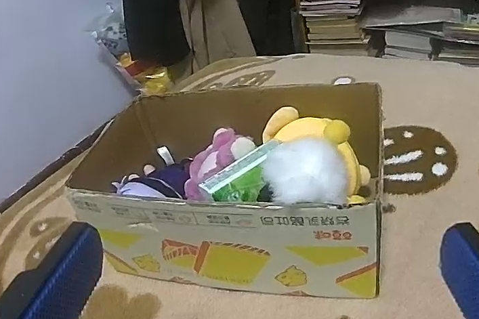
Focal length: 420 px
Question: To touch the pink plush at 225,148 and then the white plush at 305,170, should the gripper travel to the left or right? Return JSON.
Answer: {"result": "right"}

Question: Pick the item nearer the photo's right edge: the white plush at 305,170 or the pink plush at 225,148? Return JSON.
Answer: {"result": "the white plush"}

Question: A rope from the camera is just long enough to reach the yellow plush at 286,124. Would it reach the white plush at 305,170 too? Return JSON.
Answer: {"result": "yes"}

